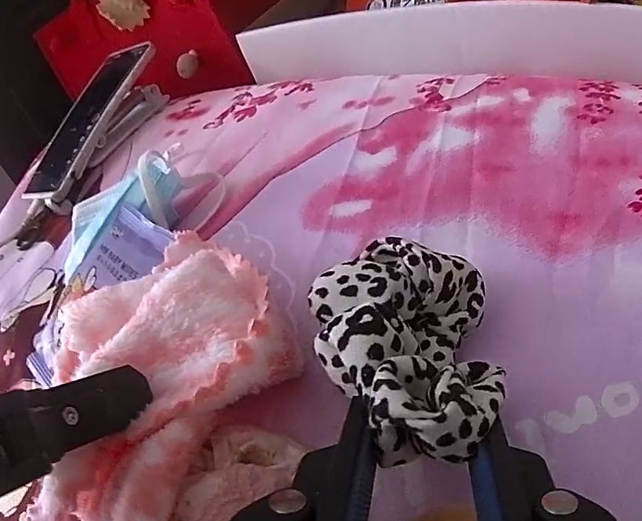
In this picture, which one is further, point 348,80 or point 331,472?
point 348,80

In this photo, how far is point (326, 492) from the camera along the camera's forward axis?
8.4 cm

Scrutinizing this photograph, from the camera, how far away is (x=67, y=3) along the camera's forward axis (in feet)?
1.759

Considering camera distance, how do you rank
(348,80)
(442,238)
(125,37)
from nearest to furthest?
(442,238), (348,80), (125,37)

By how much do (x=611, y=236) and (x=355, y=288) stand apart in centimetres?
11.0

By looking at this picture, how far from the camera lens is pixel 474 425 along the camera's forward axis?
0.096 metres

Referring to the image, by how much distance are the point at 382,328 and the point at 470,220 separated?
3.75 inches

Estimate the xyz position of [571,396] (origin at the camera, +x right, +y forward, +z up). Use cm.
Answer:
(8.0, 13.7, -4.4)

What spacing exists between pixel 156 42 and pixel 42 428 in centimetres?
43.3

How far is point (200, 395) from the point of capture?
0.469 ft

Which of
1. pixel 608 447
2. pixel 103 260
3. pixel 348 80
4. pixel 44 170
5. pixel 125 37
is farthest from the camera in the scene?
pixel 125 37

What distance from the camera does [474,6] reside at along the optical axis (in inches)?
10.72

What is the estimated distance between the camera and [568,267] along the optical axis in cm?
16.8

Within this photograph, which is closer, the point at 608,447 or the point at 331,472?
the point at 331,472

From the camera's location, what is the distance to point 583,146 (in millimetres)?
206

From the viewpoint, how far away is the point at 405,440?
0.101 meters

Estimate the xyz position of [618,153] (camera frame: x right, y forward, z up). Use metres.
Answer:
(0.140, 0.195, 0.054)

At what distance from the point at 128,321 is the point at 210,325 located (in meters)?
0.043

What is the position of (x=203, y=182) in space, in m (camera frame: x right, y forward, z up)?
(-0.072, 0.283, 0.047)

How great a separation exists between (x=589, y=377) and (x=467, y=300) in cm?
5.0

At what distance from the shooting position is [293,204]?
0.810ft

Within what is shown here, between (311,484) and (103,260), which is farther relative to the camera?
(103,260)

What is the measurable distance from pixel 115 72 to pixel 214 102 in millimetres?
113
